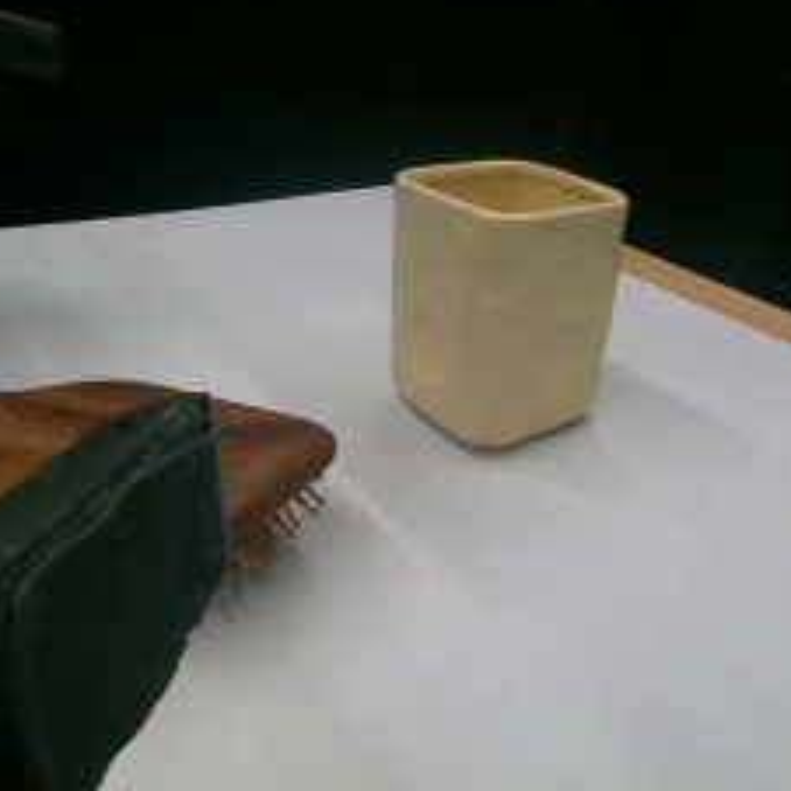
**Question:** If I add a logo on one half, which half keeps it off the wooden hairbrush, left or right?
**Answer:** Right

**Question:** Were this image turned on its side counterclockwise, would the wooden hairbrush be shown below or above the cup?
**Answer:** Below

